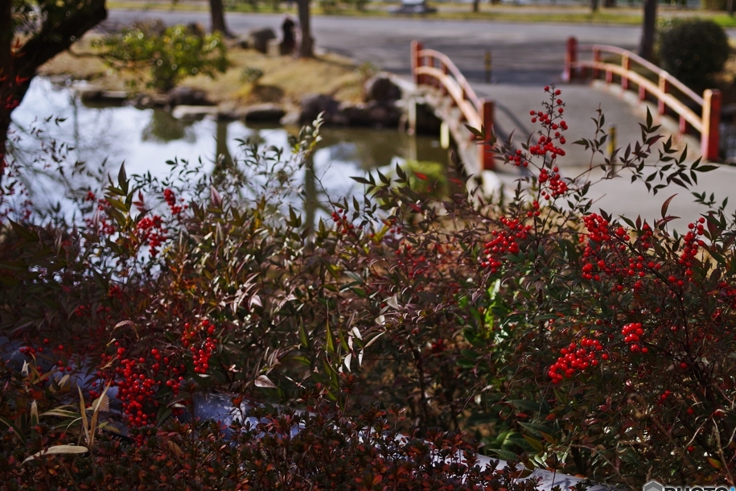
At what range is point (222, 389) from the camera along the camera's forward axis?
3791 millimetres

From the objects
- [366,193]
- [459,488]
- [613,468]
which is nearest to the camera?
[459,488]

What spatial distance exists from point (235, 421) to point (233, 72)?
2386 cm

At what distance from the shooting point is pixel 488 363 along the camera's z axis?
378 centimetres

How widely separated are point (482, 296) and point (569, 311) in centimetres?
87

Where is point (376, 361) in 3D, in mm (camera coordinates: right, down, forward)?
(43, 617, 4315)

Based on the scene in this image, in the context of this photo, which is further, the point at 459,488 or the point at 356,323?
the point at 356,323

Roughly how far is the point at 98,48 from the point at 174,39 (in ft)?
7.78

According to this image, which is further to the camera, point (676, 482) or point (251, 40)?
point (251, 40)

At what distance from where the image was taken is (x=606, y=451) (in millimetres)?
2992

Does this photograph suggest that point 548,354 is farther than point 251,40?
No

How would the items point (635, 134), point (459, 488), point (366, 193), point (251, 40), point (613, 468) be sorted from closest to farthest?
point (459, 488) → point (613, 468) → point (366, 193) → point (635, 134) → point (251, 40)

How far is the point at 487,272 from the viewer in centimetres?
338

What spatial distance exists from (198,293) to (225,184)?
40.6 inches

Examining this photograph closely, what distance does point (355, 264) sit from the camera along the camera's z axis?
12.8 feet

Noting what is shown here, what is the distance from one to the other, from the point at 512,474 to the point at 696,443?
778 millimetres

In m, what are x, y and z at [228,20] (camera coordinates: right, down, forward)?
(-6.01, -9.71, 34.84)

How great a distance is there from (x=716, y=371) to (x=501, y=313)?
1.00 m

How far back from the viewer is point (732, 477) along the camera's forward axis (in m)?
2.58

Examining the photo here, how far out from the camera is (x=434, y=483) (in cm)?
274

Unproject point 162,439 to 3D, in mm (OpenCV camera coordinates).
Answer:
(-788, 746, 3109)

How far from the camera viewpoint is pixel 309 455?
116 inches

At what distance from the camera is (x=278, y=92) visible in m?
23.6
